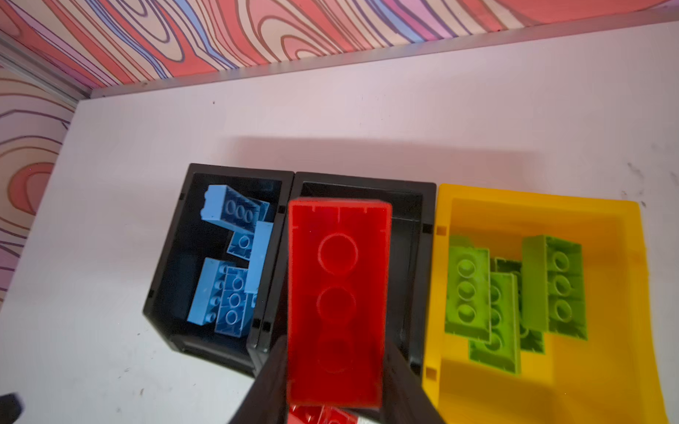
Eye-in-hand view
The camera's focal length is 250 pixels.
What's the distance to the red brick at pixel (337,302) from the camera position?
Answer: 7.9 centimetres
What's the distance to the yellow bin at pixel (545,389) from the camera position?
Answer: 21.1 centimetres
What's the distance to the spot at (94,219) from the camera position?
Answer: 37.7 centimetres
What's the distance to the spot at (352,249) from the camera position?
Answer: 7.8 centimetres
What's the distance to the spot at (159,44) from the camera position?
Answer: 38.3 centimetres
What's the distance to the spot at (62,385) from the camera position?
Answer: 31.3 centimetres
